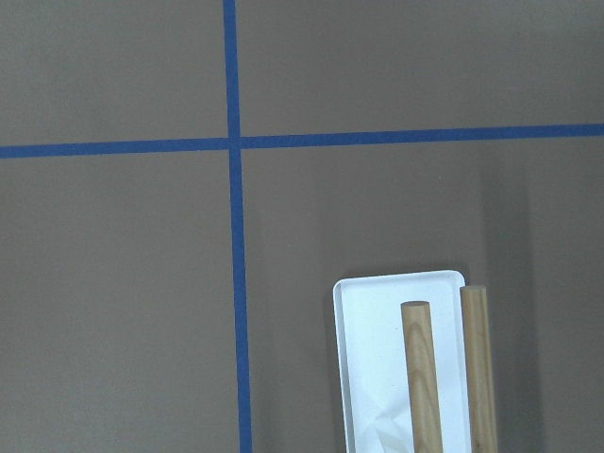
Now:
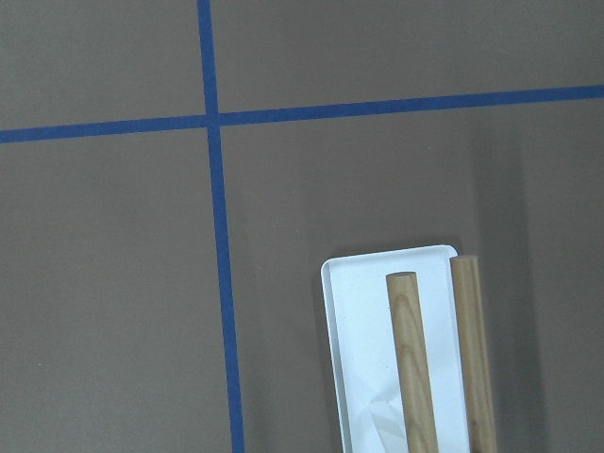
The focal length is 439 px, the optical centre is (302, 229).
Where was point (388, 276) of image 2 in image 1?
[403, 305]
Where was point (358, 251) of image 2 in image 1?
[369, 273]
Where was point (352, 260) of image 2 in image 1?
[363, 281]
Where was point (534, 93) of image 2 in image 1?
[542, 129]
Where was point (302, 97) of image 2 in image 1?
[321, 124]
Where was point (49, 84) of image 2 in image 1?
[80, 102]
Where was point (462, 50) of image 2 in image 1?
[475, 85]
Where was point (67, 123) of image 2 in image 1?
[95, 140]
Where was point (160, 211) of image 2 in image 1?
[181, 228]
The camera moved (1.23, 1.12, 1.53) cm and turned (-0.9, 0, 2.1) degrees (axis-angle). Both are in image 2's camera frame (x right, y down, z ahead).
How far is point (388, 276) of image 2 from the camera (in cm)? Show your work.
Same point in image 1: (403, 305)
Lens distortion: small
Without the rotation = (403, 305) rotated by (0.9, 0, -2.1) degrees = (405, 294)
Parallax in y = 294 - 276 = 18 px
Pixels from centre = 294 - 229 = 65 px
Depth = (focal length × move down - pixels from centre × move ahead) / parallax = (439 × 1.12 - 65 × 1.53) / 18 = (491.68 - 99.45) / 18 = 392.23 / 18 = 21.8 cm
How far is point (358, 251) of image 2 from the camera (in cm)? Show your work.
Same point in image 1: (369, 273)
Lens distortion: small
Without the rotation = (369, 273) rotated by (0.9, 0, -2.1) degrees = (370, 264)
Parallax in y = 264 - 251 = 13 px
Pixels from centre = 264 - 229 = 35 px
Depth = (focal length × move down - pixels from centre × move ahead) / parallax = (439 × 1.12 - 35 × 1.53) / 13 = (491.68 - 53.55) / 13 = 438.13 / 13 = 33.7 cm
